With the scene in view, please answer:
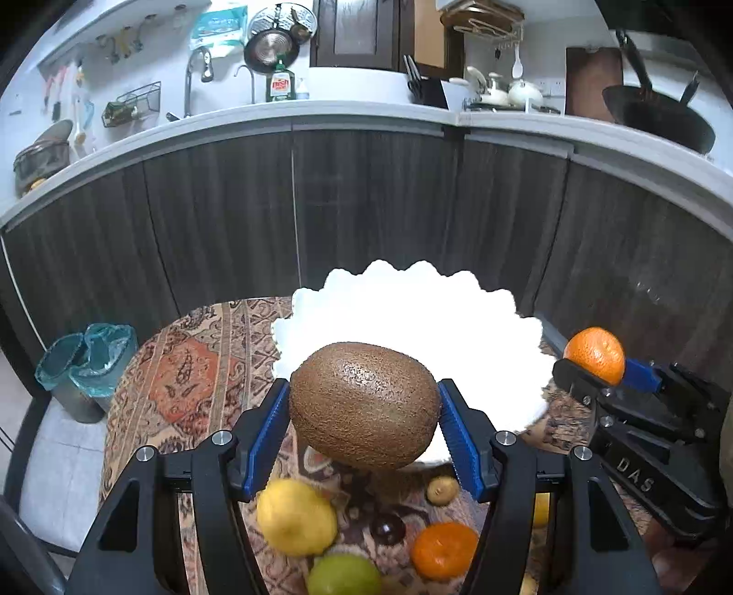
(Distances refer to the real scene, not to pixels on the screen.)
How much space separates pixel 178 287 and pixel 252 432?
2.624ft

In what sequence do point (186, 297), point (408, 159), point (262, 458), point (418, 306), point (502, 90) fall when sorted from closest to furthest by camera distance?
1. point (262, 458)
2. point (418, 306)
3. point (408, 159)
4. point (186, 297)
5. point (502, 90)

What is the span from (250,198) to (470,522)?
28.87 inches

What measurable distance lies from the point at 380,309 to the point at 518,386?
198mm

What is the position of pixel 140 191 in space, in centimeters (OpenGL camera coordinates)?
(-57.4, 30.8, -50.8)

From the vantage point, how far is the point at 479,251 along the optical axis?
2.157 feet

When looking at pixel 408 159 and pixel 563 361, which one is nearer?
pixel 563 361

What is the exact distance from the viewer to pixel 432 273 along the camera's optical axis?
37.6cm

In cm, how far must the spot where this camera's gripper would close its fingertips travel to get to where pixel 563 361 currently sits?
11.7

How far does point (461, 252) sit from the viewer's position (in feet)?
2.433

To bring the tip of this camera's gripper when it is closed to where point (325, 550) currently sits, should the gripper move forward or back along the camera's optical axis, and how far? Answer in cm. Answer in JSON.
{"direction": "forward", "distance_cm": 2.0}

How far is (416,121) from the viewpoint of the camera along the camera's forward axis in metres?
0.596

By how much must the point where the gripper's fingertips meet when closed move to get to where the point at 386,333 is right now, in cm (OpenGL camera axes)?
(3.0, 0.7, -22.0)

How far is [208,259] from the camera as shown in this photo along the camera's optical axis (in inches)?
26.49

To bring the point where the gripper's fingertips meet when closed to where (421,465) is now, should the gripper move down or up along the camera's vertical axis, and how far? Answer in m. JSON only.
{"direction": "down", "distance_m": 0.065}

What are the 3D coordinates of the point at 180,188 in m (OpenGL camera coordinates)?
(-0.456, 0.305, -0.547)

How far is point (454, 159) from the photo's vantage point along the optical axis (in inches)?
26.56

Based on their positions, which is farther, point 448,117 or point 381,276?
point 448,117

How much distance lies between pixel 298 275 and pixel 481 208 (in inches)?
20.38

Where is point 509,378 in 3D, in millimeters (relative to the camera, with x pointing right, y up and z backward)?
(158, -73, -269)

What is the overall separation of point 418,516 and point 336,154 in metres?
0.704

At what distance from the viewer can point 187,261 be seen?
657 mm

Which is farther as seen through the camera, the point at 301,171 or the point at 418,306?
the point at 301,171

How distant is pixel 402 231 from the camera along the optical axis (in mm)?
771

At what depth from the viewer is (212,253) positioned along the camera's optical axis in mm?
666

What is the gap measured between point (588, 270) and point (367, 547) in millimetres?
487

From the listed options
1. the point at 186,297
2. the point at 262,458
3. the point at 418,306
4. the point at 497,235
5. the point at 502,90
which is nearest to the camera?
the point at 262,458
